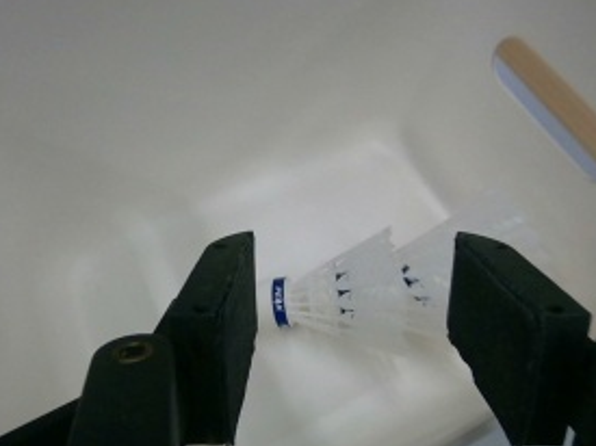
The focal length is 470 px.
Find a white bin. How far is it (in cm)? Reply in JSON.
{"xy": [105, 122], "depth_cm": 21.1}
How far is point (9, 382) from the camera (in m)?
0.18
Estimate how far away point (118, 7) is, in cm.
17.3
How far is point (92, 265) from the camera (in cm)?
25.6
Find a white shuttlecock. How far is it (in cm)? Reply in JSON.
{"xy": [343, 299], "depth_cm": 23.7}
